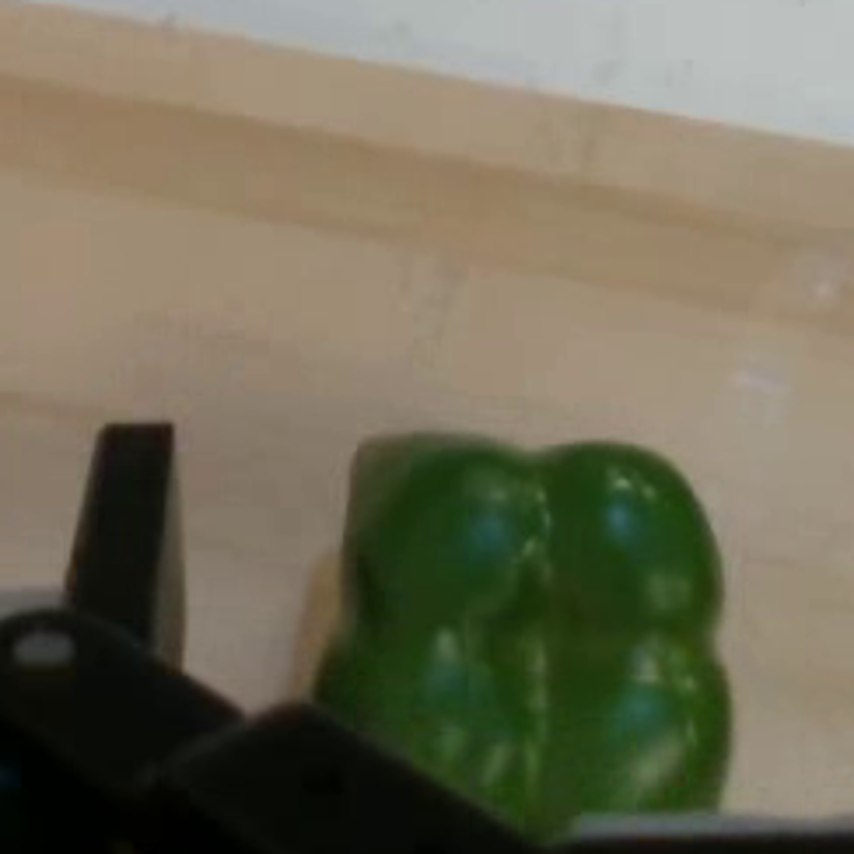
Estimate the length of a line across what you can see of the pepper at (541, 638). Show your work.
Real size ~ 5.4 cm
Opposite edges: (330, 638), (715, 638)
Apparent size = 715 - 330 = 385 px
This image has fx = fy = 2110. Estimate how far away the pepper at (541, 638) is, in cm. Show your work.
Distance = focal length * real size / apparent size = 2110 * 5.4 / 385 = 29.6 cm
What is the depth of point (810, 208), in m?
0.423
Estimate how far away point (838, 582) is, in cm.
37.9
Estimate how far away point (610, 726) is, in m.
0.294
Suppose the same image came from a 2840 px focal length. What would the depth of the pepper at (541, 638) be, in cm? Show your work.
Distance = focal length * real size / apparent size = 2840 * 5.4 / 385 = 39.8 cm
